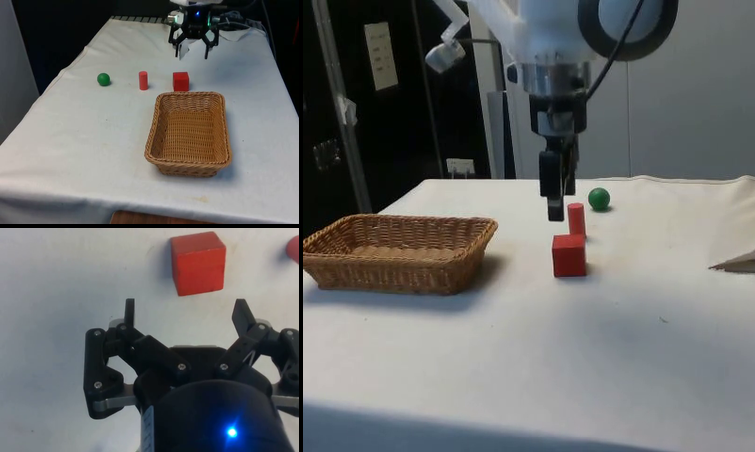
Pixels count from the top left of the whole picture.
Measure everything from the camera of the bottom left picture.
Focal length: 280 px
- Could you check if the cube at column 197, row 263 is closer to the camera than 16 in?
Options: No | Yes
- Yes
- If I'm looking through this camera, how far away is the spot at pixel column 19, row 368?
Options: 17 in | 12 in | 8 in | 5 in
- 17 in
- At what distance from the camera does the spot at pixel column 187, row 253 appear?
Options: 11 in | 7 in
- 11 in
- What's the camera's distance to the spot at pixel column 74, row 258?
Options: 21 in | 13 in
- 13 in
